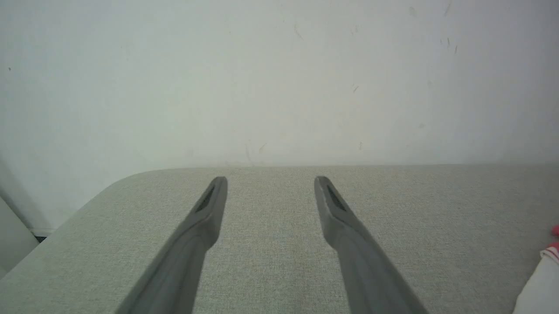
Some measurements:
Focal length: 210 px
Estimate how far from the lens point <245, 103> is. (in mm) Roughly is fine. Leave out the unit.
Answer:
467
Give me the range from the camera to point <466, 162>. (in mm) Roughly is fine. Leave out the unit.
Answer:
505
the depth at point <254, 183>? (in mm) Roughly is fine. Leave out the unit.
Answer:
353
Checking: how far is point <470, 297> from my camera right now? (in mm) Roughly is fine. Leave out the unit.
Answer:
167
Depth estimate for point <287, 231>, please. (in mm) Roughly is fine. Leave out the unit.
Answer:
247
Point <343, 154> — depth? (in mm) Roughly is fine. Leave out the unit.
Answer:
516
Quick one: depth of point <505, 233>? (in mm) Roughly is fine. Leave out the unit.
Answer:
219
